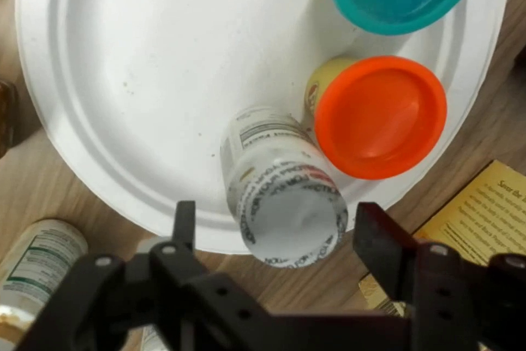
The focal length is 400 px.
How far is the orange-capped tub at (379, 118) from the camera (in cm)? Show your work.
Actual span ≈ 5.0 cm
Edges: (374, 56), (378, 179)
Apparent span = sqrt((378 - 374)^2 + (179 - 56)^2) = 123 px
Depth = focal length * actual span / apparent span = 400 * 5.0 / 123 = 16.3 cm
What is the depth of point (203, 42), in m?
0.198
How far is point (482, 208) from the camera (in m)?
0.217
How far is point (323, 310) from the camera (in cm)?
27.6
